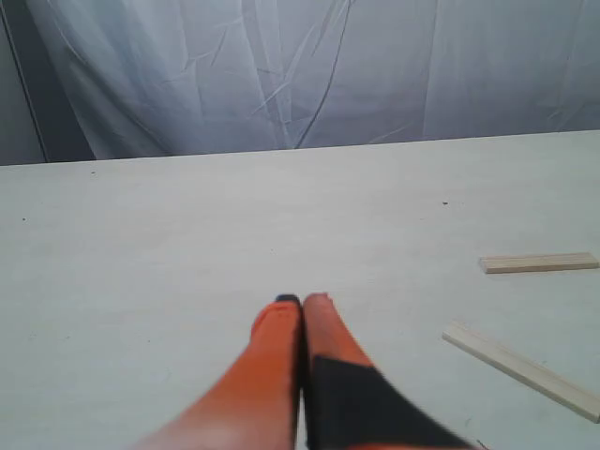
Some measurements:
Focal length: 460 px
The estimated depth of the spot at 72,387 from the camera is 0.324m.
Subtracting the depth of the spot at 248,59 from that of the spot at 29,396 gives -0.435m.
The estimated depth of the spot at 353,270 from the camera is 0.438m.
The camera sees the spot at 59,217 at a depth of 0.522m.
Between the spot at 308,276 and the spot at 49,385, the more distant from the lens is the spot at 308,276.
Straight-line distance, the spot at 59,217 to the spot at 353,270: 0.335m.
